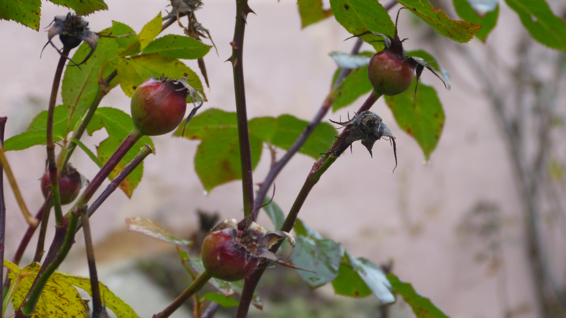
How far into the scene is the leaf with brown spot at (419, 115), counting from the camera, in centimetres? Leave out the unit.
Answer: 23.4
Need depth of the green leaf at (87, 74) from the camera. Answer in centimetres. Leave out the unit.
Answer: 16.0
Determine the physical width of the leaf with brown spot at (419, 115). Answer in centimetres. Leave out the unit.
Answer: 2.6
